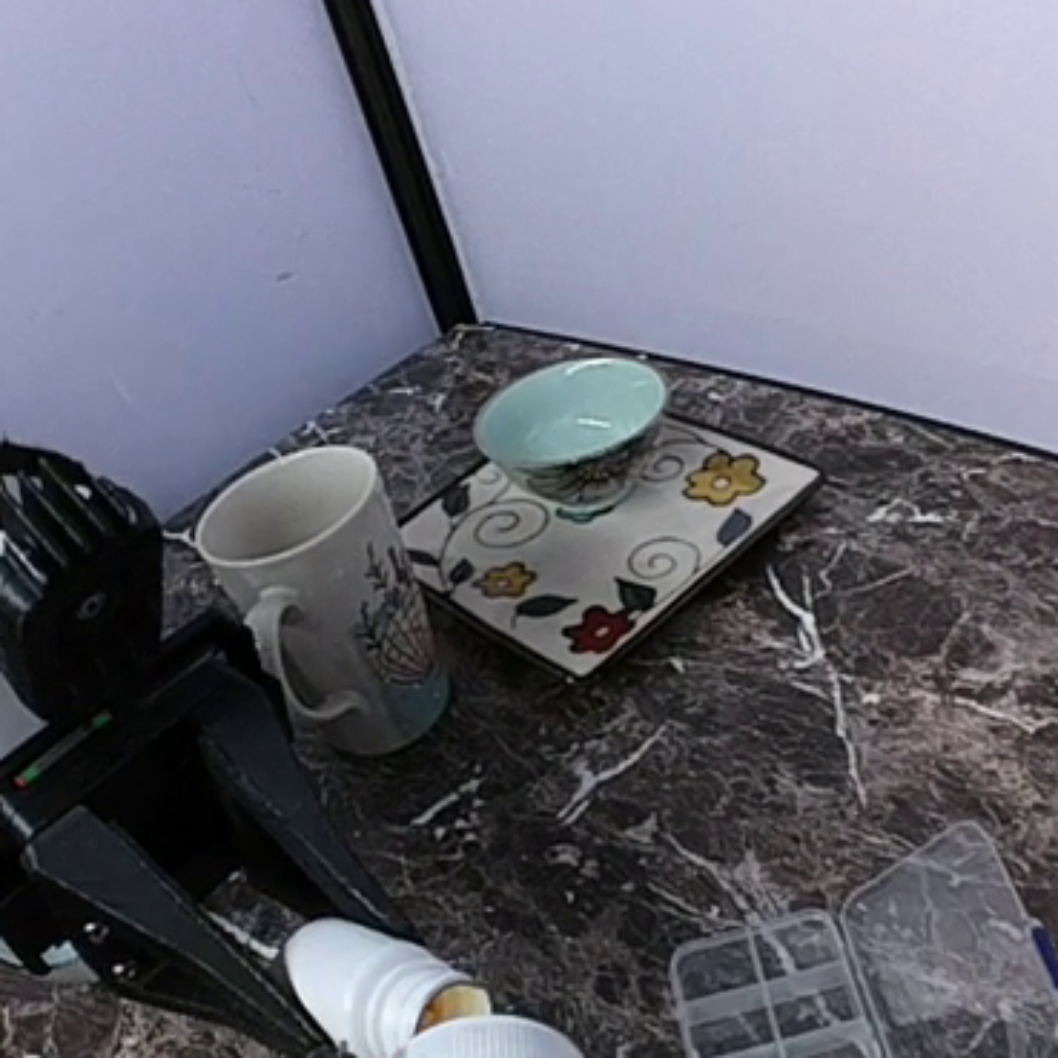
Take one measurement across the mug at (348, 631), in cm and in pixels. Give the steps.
Physical size ~ 15.8 cm
Opposite edges: (265, 464), (404, 744)
Size in the image = sqrt((404 - 265)**2 + (744 - 464)**2) = 313 px
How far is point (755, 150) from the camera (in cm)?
59.1
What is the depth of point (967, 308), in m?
0.543
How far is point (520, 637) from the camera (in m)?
0.520
